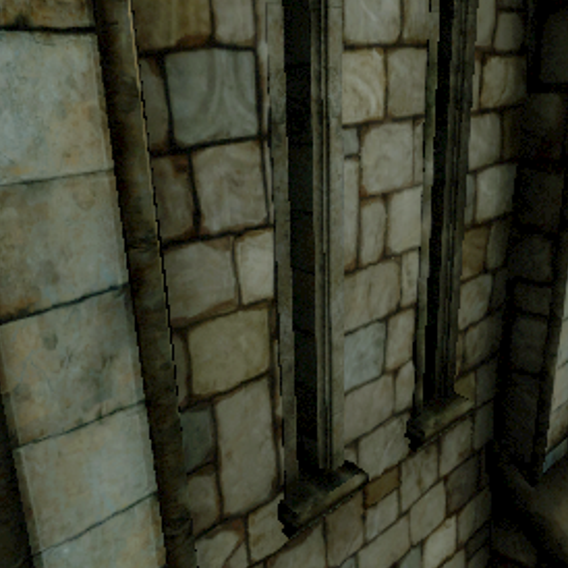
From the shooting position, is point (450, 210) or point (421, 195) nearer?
point (421, 195)

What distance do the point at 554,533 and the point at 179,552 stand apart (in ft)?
9.47

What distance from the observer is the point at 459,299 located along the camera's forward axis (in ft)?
11.7

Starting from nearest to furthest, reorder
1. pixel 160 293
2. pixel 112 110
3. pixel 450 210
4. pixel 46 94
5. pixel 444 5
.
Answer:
pixel 46 94 → pixel 112 110 → pixel 160 293 → pixel 444 5 → pixel 450 210

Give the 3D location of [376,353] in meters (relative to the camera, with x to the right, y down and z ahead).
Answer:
(0.44, 0.34, 3.14)

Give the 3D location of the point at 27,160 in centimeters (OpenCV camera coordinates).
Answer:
(-57, -27, 150)

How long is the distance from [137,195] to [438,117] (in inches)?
80.6

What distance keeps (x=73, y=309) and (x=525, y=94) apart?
2.91 metres

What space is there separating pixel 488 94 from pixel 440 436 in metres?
1.87

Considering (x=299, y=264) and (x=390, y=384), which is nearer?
(x=299, y=264)

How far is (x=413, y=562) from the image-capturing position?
3.76 meters

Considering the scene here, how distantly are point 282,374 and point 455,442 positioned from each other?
1710mm

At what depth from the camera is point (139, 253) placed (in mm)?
1718

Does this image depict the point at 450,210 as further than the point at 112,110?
Yes

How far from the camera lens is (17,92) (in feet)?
4.78

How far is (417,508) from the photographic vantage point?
3.71 m

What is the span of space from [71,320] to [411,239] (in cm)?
192

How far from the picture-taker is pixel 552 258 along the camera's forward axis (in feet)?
12.3

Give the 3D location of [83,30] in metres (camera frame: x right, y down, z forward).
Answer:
(-0.45, -0.57, 1.54)

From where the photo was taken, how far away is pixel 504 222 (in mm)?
3804

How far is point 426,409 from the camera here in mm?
3585

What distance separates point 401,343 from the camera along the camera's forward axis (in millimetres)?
3269

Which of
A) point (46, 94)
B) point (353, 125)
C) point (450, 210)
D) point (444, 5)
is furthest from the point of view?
point (450, 210)
